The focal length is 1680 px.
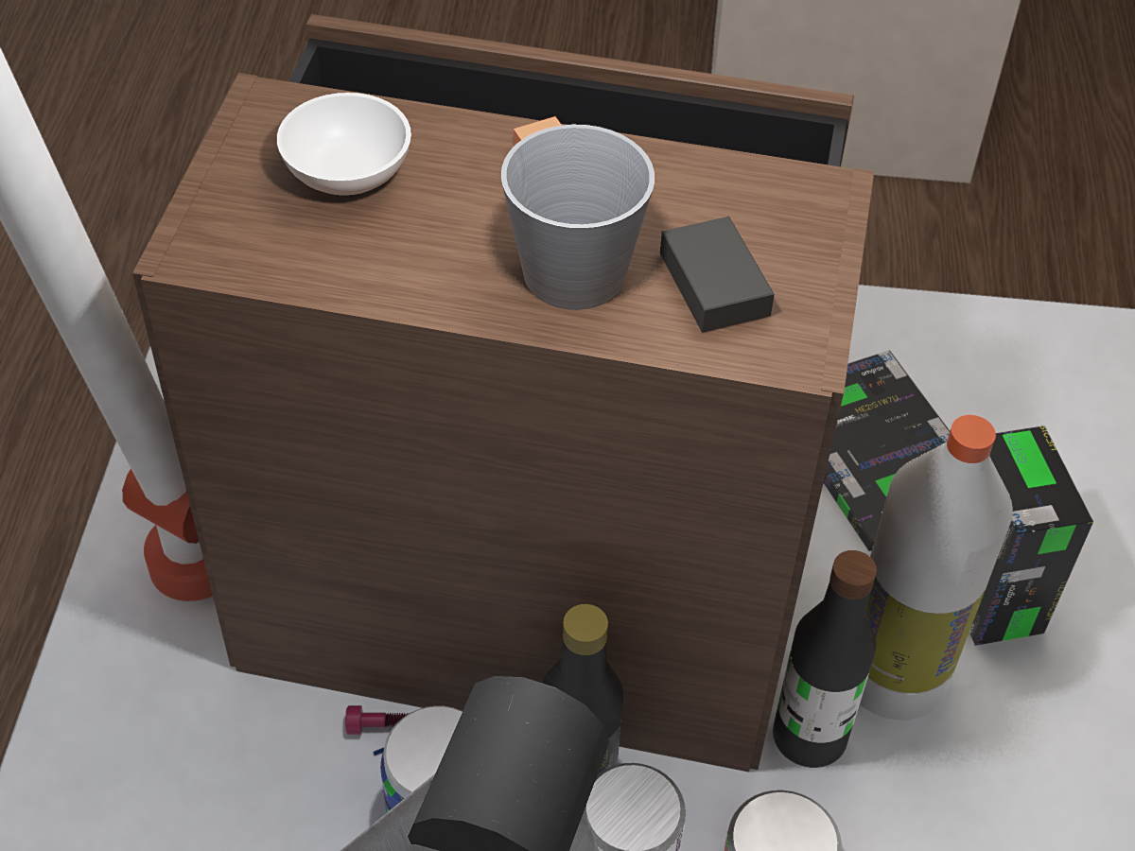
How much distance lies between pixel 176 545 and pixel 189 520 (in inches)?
2.11

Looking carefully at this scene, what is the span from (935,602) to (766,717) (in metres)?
0.153

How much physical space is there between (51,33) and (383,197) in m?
2.046

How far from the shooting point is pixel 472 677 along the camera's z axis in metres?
1.295

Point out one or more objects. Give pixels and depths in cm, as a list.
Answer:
- bottle [828,668]: 121.3 cm

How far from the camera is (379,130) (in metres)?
1.092

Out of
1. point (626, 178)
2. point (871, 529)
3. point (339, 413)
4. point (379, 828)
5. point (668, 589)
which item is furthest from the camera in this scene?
point (871, 529)

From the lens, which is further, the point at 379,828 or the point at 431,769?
the point at 431,769

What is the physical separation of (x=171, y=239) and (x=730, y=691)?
0.517m

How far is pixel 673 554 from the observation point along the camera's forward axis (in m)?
1.120

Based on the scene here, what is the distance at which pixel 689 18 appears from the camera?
2.959 m

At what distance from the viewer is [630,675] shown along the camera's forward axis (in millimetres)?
1246

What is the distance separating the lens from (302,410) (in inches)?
42.70

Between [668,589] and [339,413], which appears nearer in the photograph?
[339,413]

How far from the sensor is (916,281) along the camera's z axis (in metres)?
2.554

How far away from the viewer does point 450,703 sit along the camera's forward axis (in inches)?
52.50

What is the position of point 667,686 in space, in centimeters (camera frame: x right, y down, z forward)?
(7.4, 19.4, 124.7)

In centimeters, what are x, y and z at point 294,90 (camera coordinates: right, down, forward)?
(-18.4, -22.7, 113.6)
